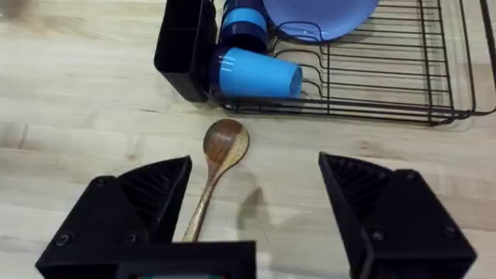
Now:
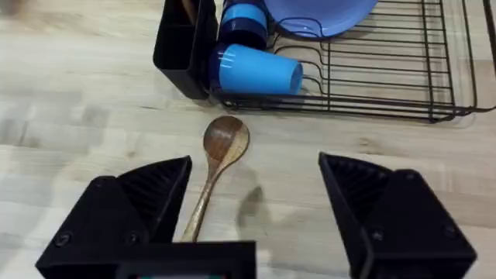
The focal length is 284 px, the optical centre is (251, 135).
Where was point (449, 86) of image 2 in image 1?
[447, 89]
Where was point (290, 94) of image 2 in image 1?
[289, 98]
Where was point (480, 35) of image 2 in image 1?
[478, 39]
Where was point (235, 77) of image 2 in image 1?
[235, 81]
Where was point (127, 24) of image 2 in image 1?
[128, 27]
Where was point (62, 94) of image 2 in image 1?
[62, 97]
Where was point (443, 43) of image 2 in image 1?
[442, 46]
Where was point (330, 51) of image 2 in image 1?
[330, 55]
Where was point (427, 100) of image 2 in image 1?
[426, 103]
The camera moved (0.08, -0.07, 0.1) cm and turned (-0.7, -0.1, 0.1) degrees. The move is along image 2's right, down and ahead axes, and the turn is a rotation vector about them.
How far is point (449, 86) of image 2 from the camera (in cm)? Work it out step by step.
In image 1: (447, 89)
Lens distortion: small
Without the rotation = (447, 89) rotated by (0.7, 0.1, -0.1) degrees = (448, 85)
Disparity in x = 448 - 449 = -1 px, too small to triangulate
Estimated depth: about 46.1 cm
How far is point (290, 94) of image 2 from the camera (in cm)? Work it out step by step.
In image 1: (289, 98)
Lens distortion: small
Without the rotation = (289, 98) rotated by (0.7, 0.1, -0.1) degrees = (290, 94)
Disparity in x = 290 - 290 = 0 px, too small to triangulate
Estimated depth: about 37.7 cm
